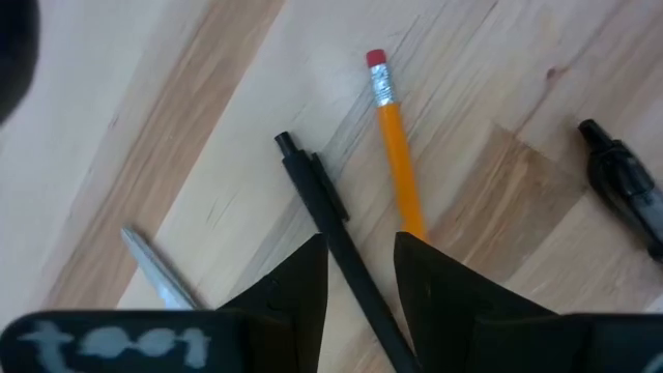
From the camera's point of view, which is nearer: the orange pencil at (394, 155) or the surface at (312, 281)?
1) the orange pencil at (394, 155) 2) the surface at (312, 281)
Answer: 2
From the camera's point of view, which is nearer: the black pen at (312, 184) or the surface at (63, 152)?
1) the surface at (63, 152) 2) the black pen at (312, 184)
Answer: 2
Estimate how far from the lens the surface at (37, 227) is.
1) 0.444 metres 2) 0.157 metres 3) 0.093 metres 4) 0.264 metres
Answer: 2
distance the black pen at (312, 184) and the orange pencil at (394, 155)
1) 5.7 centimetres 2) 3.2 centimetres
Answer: 2
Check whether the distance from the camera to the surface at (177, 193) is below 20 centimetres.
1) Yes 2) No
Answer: 1
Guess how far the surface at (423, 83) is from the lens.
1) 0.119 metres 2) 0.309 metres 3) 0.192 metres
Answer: 1
